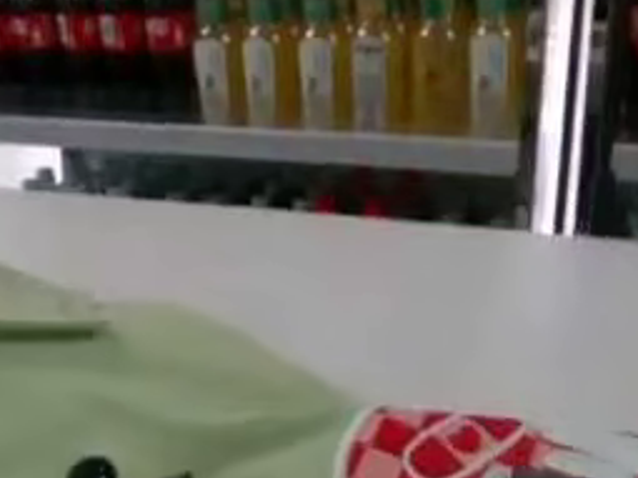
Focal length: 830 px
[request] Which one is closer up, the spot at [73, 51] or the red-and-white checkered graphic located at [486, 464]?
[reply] the red-and-white checkered graphic located at [486, 464]
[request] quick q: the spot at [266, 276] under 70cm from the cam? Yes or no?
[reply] yes
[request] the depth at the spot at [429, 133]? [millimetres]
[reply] 1025mm
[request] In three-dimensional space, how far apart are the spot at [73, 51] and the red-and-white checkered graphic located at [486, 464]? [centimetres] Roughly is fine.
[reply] 105cm
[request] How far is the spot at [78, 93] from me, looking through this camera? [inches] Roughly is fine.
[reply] 47in
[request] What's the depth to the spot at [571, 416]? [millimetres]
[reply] 287mm
